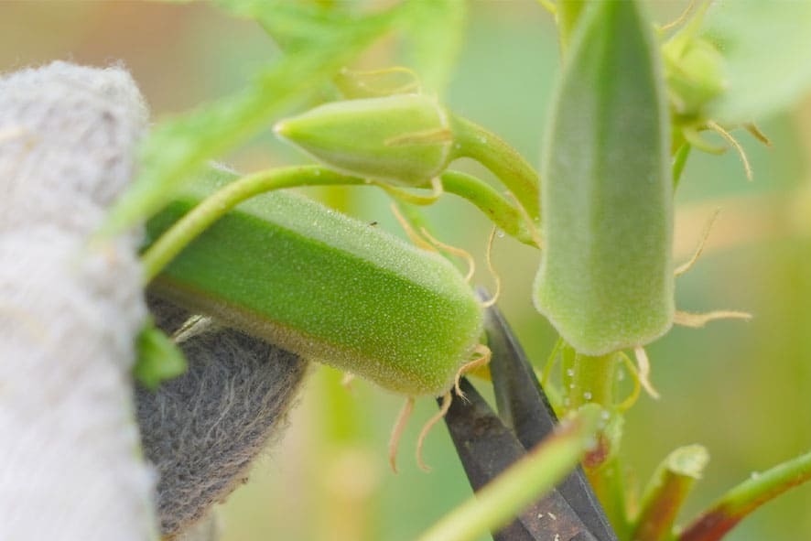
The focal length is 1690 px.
Operator: In this picture, how far from the camera is the fuzzy okra pod near 324,286? Use cm.
Robot: 23.5 cm.
Operator: Kindly provide the distance between the spot at 243,260 and the pruning shears near 555,522. Use cm.
Robot: 5.7 cm.
Operator: From the camera's viewpoint, is the pruning shears closer in than the spot at 40,498? (yes/no)
Robot: No.
Operator: How far does the camera sit from the spot at 80,323? Use cm.
Robot: 19.8 cm.
Operator: What's the as-the-crow-flies distance from the spot at 80,323 to the fuzzy okra pod near 324,286? Use cm.
Robot: 4.6 cm.
